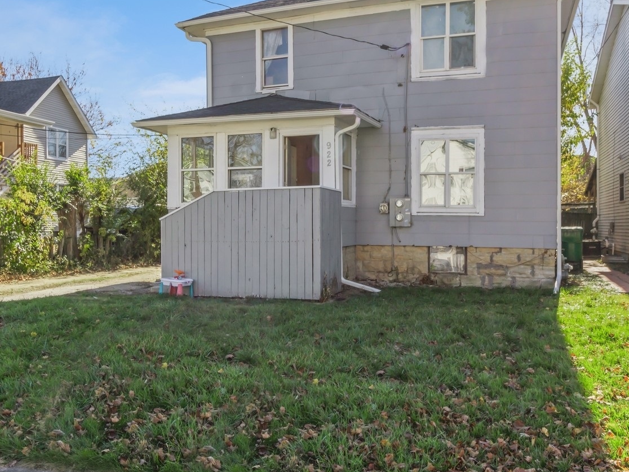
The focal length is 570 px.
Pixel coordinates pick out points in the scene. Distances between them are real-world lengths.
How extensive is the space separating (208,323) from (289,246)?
2402 millimetres

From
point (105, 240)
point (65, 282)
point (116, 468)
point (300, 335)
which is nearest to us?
point (116, 468)

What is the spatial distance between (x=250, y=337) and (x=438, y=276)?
5.29 m

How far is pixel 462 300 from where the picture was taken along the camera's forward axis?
8.48 meters

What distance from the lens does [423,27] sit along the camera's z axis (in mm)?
10139

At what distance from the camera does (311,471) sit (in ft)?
10.1

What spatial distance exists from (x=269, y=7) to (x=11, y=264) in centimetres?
777

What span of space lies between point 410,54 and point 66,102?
16782mm

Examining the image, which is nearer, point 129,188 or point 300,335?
point 300,335

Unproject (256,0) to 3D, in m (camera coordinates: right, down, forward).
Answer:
(-1.22, -4.92, 11.83)

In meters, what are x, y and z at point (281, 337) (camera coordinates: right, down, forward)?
(-0.34, 1.05, 5.92)

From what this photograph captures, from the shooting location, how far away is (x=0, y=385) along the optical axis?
4458 mm

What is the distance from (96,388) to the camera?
427cm

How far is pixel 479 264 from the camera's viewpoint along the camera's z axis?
33.0ft

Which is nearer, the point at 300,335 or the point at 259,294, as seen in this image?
the point at 300,335

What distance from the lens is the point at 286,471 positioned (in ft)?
10.3

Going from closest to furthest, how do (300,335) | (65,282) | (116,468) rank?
(116,468), (300,335), (65,282)

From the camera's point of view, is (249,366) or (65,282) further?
(65,282)

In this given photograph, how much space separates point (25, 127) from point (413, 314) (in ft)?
58.7

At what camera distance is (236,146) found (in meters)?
10.1

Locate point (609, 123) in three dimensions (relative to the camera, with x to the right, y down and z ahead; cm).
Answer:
(951, -363, 1889)

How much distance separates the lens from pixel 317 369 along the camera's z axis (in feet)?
15.7

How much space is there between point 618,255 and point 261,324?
1424cm
